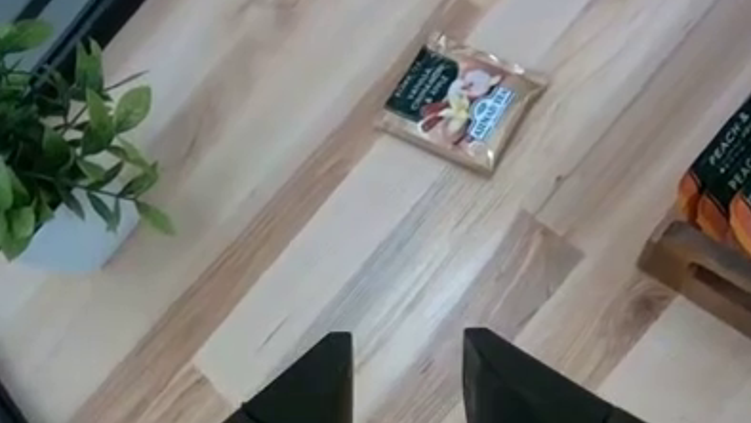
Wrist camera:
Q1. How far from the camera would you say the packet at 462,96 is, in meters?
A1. 0.342 m.

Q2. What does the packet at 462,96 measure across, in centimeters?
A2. 7.2 cm.

